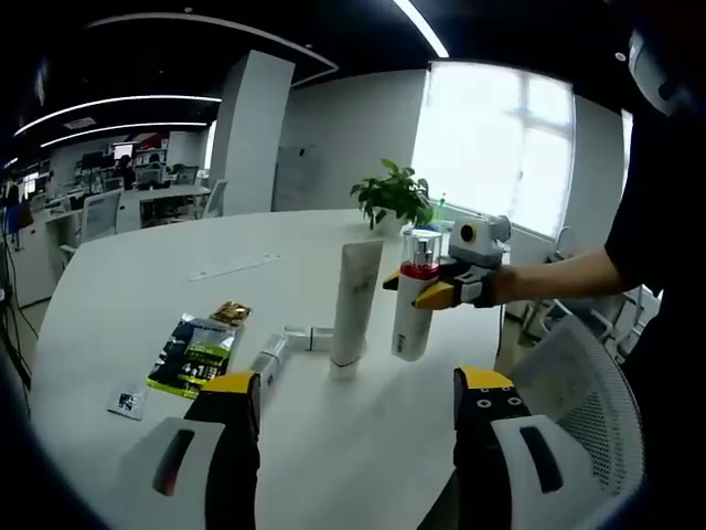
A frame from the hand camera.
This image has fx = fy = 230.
* **3D distance between the small white-and-silver bottle at [309, 336] and the small gold sachet at [231, 314]:** 159mm
* **point-to-point distance the tall white tube at [355, 305]–the dark green packet at [194, 354]:** 243mm
* **distance between the spot at [299, 147] and the potted green plant at [393, 199]:** 2965mm
* **the small gold sachet at [231, 314] depth estimate:** 362mm
* **the spot at [492, 175] camera distance:** 1977mm
* **the dark green packet at [194, 354] observed depth:** 252mm
* **depth offset the small white-and-silver bottle at [309, 336] relative to the spot at [431, 247]:** 73mm
* **the potted green plant at [393, 199] distance from lens:** 1002mm
